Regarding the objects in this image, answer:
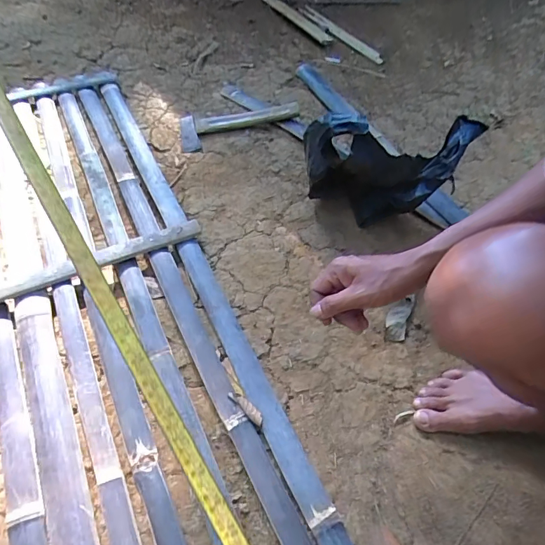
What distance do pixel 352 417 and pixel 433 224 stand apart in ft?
1.32

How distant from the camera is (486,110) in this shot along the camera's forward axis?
3.286ft

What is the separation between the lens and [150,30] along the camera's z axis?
1240 millimetres

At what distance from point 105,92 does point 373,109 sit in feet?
2.08

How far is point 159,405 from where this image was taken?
353mm

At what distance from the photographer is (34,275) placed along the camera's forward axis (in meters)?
0.77

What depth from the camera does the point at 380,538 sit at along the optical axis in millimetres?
537

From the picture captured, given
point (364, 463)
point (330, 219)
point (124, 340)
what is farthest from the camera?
point (330, 219)

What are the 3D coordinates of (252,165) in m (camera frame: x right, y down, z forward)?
(-0.041, -0.223, 0.934)

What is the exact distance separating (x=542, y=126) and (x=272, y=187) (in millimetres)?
599

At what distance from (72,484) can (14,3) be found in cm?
147.9

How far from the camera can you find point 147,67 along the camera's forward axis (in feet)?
3.75

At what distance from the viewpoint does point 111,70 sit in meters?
1.15

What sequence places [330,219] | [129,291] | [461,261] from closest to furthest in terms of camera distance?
[461,261]
[129,291]
[330,219]

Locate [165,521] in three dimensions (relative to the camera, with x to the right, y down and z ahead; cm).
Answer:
(-13.3, 31.1, 54.6)

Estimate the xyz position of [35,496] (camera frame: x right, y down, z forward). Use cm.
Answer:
(-30.5, 28.8, 56.4)

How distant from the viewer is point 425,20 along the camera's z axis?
1248 mm

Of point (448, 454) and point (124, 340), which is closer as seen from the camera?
point (124, 340)

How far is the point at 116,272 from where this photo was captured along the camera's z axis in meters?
0.79

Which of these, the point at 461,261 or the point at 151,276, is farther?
the point at 151,276

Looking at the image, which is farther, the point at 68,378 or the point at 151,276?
the point at 151,276

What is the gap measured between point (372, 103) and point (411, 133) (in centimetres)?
13.4

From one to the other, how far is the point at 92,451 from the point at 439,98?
1013 millimetres
